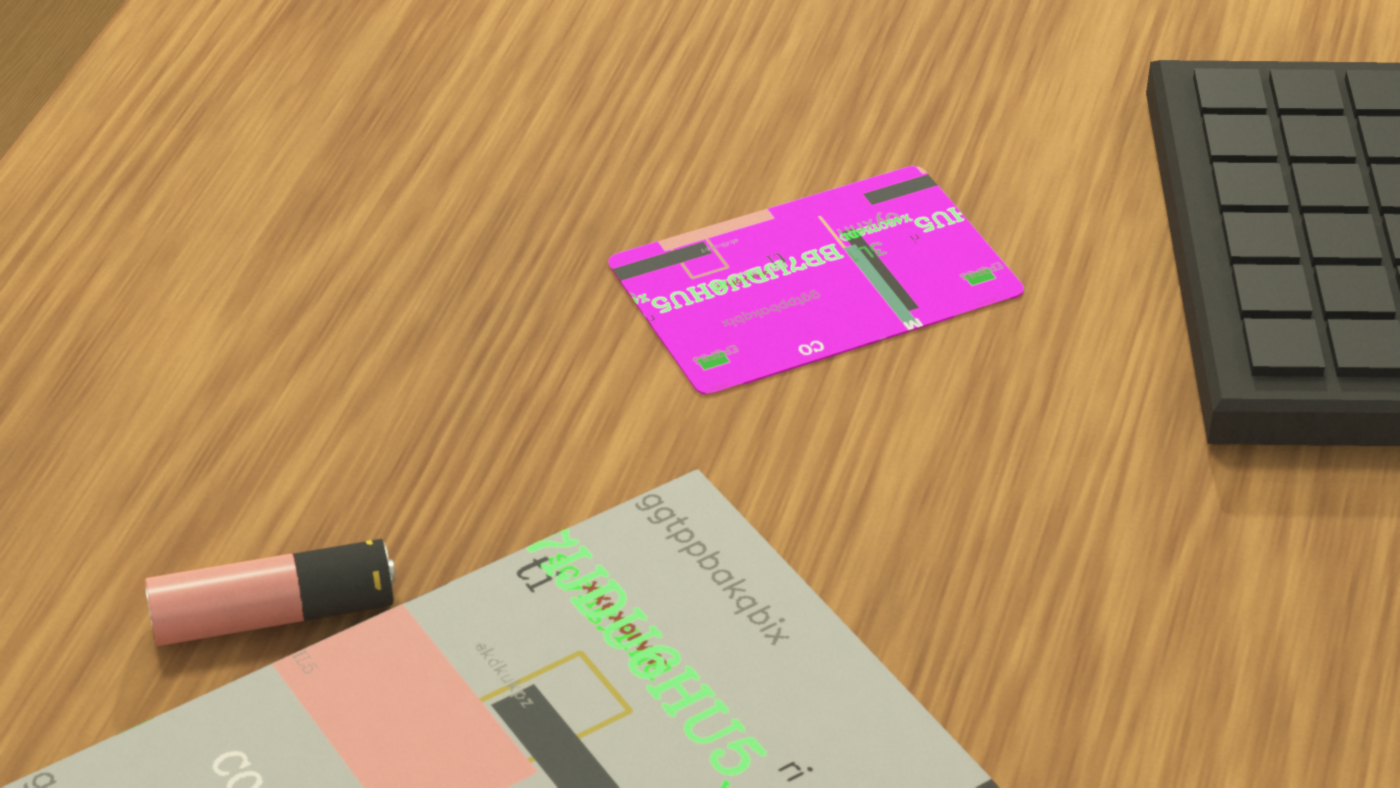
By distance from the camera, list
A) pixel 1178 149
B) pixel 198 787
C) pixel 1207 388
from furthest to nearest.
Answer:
pixel 1178 149, pixel 1207 388, pixel 198 787

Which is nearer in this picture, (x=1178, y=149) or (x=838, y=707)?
(x=838, y=707)

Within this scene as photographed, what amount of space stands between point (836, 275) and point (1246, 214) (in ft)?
0.32

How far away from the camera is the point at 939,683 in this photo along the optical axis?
0.61 m

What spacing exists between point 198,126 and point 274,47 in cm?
3.7

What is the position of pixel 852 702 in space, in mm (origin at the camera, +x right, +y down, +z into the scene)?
(29, 59, 564)

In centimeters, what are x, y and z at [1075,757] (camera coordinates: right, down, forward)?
(7.6, 7.3, 59.2)

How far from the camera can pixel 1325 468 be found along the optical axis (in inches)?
25.74

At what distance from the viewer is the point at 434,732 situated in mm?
557

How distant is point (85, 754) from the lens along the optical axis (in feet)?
1.81

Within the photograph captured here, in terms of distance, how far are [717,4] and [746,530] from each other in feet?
0.75

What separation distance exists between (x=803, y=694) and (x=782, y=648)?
0.041ft

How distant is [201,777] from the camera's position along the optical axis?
0.55m

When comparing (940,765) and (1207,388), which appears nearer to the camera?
(940,765)

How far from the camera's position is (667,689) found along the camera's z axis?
22.27 inches

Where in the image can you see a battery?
[270, 591]

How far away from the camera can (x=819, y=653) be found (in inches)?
22.56

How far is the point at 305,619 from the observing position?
613 millimetres
